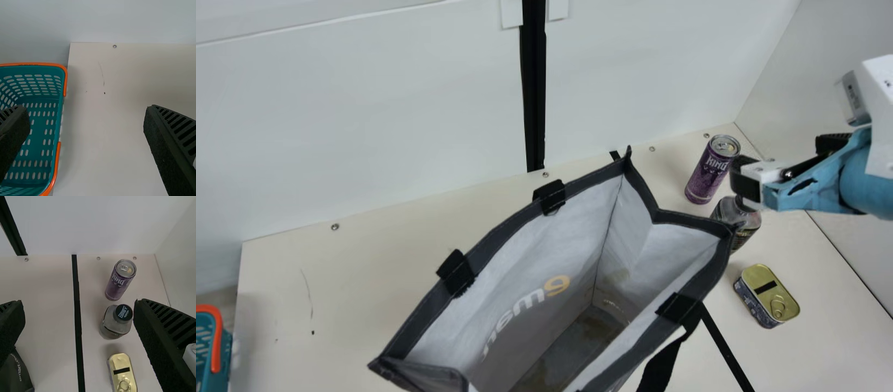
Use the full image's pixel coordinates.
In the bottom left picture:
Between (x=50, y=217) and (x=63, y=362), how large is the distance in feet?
1.312

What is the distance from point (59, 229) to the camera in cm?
47.5

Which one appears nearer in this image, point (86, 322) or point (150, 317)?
point (150, 317)

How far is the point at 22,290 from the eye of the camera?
1.644 ft

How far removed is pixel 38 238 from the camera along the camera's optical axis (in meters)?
0.496

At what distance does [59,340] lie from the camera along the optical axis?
453mm

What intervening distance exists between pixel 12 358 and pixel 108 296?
1.037 ft

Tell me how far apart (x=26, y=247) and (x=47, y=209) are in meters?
0.170

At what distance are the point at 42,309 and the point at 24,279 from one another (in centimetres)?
12.7

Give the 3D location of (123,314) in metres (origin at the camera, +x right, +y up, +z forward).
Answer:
(0.054, -0.044, 0.337)

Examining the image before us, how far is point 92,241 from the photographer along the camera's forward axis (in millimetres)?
539

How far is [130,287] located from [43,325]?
309 millimetres

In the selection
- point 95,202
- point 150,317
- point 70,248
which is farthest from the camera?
point 70,248

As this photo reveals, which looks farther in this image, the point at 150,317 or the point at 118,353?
the point at 118,353

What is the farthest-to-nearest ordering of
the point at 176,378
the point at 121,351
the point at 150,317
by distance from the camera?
the point at 121,351, the point at 150,317, the point at 176,378

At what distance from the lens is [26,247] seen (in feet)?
1.721

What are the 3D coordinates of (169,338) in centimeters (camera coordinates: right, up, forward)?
(3.3, -2.1, 7.7)

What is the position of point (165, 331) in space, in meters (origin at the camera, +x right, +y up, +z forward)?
(0.033, -0.019, 0.081)

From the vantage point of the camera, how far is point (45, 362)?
0.424 m

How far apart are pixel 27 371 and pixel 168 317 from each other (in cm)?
42.3

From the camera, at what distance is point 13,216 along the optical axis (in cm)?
41.7

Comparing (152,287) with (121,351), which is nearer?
(121,351)

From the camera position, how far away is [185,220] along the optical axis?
0.468 m
